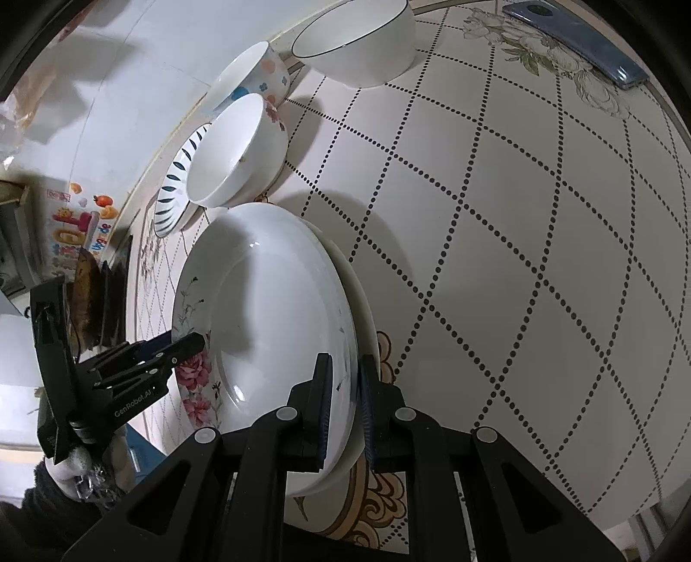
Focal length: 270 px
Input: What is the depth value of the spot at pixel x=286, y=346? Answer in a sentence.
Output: Seen from the camera, the spot at pixel x=286, y=346 lies at a depth of 16 centimetres.
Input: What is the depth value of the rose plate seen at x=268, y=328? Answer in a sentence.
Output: Seen from the camera, the rose plate seen at x=268, y=328 lies at a depth of 16 centimetres.
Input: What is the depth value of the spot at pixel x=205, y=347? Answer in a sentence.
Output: Seen from the camera, the spot at pixel x=205, y=347 lies at a depth of 19 centimetres.
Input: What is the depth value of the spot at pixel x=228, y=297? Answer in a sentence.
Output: Seen from the camera, the spot at pixel x=228, y=297 lies at a depth of 18 centimetres.
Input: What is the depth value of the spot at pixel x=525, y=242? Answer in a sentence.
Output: Seen from the camera, the spot at pixel x=525, y=242 lies at a depth of 11 centimetres.
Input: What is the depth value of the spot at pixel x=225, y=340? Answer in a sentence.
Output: Seen from the camera, the spot at pixel x=225, y=340 lies at a depth of 19 centimetres.
